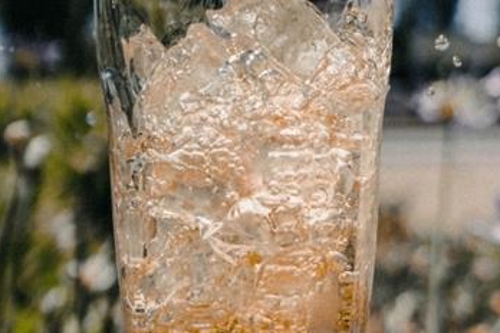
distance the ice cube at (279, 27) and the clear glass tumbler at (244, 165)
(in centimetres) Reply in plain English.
The real-world distance between the ice cube at (279, 27) and the clear glass tumbler at (244, 165) is approximately 4.5 cm.

